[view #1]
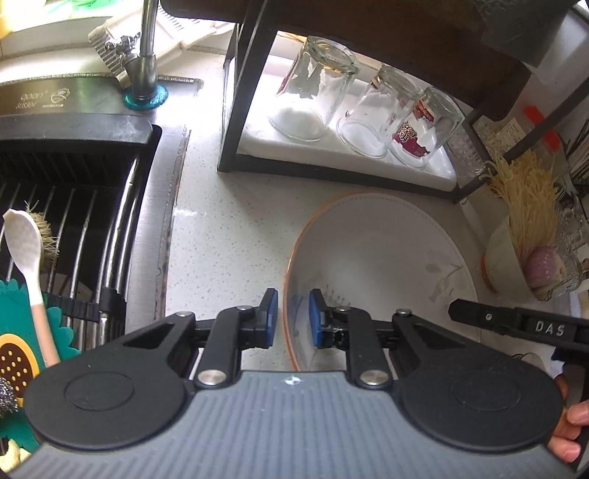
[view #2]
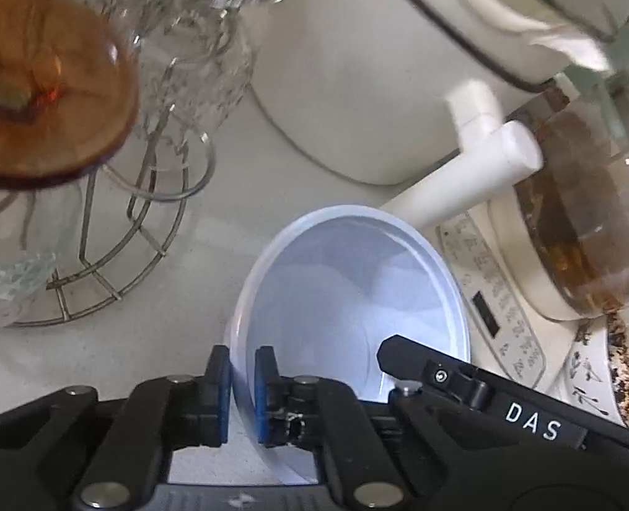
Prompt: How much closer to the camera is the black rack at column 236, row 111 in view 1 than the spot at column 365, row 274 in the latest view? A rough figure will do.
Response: 5 cm

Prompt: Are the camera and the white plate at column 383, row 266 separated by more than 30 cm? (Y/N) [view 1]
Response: N

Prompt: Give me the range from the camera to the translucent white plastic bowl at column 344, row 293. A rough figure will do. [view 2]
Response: 20 cm

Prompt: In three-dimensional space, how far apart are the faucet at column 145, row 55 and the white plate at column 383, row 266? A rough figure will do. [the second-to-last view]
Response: 27 cm

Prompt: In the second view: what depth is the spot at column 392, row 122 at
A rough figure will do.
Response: 25 cm

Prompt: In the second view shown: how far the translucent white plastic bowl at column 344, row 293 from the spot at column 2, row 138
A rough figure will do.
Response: 15 cm

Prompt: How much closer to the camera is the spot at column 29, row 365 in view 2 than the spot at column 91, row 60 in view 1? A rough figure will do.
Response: 4 cm

